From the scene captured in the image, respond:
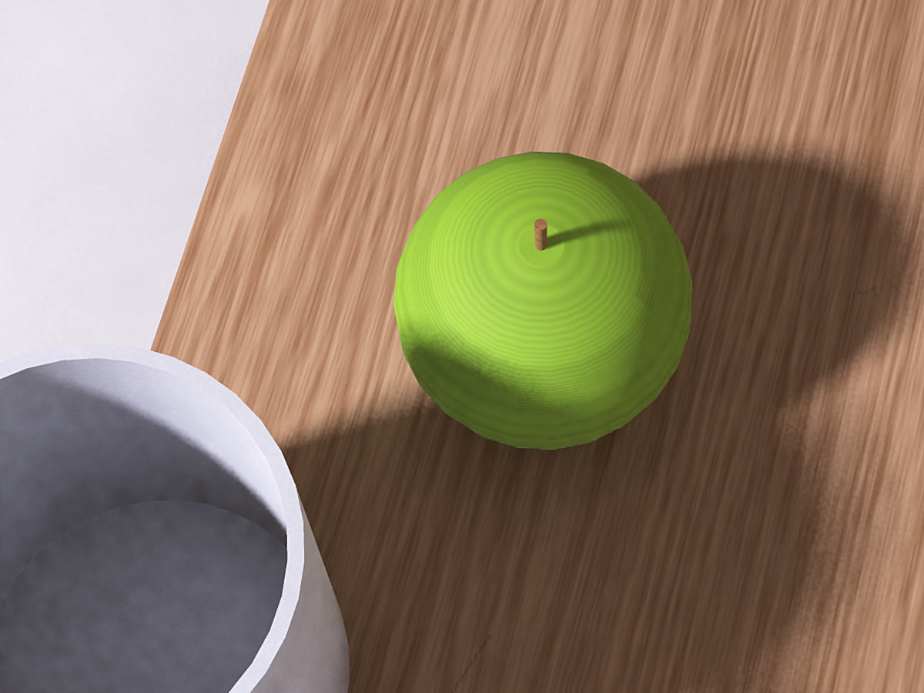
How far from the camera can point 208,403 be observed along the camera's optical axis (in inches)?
17.11

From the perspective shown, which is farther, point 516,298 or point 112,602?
point 112,602

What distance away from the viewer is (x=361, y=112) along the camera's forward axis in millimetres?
549

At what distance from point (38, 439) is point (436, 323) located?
0.084 meters

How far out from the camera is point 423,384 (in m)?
0.491

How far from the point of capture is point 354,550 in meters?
0.509

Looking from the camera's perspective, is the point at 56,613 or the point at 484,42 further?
the point at 484,42

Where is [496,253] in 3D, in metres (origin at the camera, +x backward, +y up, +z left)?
(-0.471, 0.019, -0.007)

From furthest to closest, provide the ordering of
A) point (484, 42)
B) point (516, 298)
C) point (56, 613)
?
1. point (484, 42)
2. point (56, 613)
3. point (516, 298)

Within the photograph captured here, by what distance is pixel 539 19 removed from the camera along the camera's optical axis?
55.6 cm

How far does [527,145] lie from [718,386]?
74mm

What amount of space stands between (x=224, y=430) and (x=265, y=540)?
0.221ft

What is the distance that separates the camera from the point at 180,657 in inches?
19.61

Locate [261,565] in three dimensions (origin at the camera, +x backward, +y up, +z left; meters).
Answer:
(-0.505, -0.048, 0.044)

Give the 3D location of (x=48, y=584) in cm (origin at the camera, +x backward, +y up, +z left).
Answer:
(-50.5, -5.2, 9.0)

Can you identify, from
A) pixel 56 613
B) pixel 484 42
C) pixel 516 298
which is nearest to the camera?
pixel 516 298

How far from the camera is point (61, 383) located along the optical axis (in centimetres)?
44.1

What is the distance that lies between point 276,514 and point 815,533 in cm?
11.9

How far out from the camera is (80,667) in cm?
49.8

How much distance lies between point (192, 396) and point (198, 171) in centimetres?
12.1

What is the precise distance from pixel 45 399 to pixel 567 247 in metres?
0.108

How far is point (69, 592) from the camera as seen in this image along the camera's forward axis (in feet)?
1.655
